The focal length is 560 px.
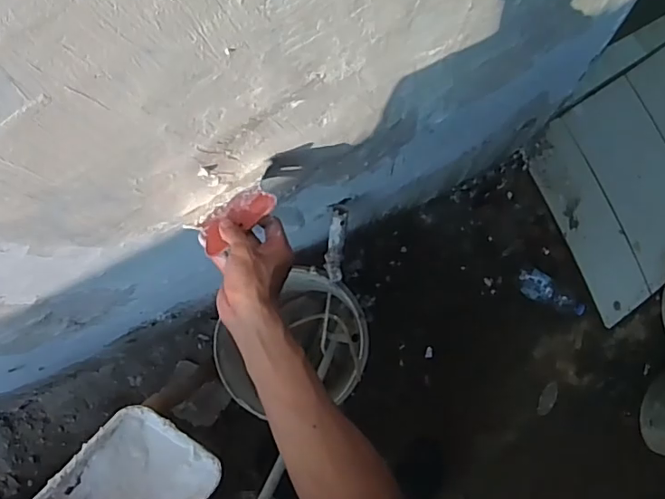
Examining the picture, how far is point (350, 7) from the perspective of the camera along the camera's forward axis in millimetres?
416

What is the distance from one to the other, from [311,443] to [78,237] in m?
0.331

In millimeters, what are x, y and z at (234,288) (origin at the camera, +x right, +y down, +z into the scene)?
(-93, 38, 520)

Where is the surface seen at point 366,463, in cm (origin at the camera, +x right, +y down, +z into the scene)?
(3.7, 18.0, 44.9)

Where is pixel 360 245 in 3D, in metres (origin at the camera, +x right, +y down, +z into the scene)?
(0.078, -0.010, 1.545)

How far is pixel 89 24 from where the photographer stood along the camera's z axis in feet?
0.907

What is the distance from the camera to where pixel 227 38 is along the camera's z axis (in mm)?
366

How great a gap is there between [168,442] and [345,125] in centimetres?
40.2

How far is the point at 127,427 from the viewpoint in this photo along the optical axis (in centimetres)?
49.3

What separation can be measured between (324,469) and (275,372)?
3.96 inches

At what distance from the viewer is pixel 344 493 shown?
431mm

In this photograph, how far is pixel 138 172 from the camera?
0.490m

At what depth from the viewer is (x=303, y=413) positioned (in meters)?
0.474

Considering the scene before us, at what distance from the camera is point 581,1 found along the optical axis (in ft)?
2.304

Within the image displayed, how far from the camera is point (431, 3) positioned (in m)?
0.480
